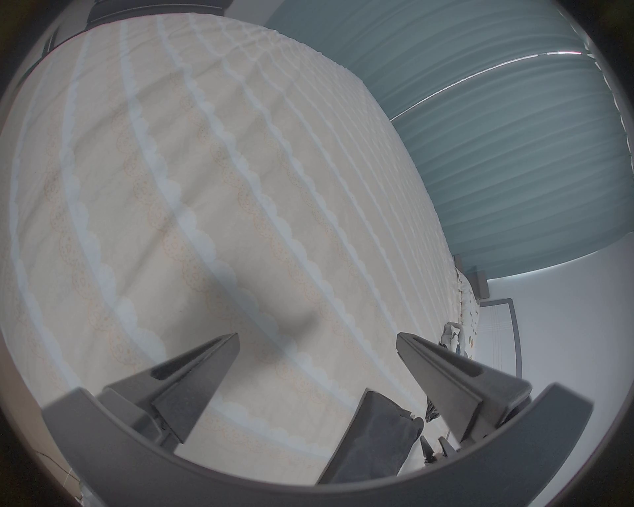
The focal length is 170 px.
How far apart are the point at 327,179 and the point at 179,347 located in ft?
0.856

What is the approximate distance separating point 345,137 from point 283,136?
183mm

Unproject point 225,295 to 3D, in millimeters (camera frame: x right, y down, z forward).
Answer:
(-73, 34, 126)

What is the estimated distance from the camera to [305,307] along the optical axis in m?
0.174

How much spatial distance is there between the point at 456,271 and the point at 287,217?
147.3cm

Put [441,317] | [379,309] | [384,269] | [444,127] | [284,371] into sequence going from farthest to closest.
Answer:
[444,127]
[441,317]
[384,269]
[379,309]
[284,371]

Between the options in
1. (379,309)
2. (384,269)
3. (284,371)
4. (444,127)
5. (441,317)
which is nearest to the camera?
(284,371)

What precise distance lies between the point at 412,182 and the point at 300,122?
63.2cm

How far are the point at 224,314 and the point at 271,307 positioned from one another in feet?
0.140

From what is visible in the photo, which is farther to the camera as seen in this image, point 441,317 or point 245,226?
point 441,317

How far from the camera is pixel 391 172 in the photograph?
475mm

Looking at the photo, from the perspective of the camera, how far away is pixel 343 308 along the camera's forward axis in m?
0.211

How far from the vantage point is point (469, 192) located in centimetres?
101.2

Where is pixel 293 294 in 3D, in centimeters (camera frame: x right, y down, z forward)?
(-2.2, 4.2, 16.8)

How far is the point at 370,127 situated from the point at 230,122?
1.672 feet

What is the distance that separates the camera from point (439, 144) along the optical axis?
3.133 ft

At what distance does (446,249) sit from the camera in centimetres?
92.2

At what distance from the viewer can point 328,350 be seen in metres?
0.181

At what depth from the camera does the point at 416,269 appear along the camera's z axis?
0.427 metres

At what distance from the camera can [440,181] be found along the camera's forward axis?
43.38 inches

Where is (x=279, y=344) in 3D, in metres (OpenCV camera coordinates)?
(-0.034, 0.085, 0.146)

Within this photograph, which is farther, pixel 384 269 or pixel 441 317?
pixel 441 317

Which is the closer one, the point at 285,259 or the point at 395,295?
the point at 285,259
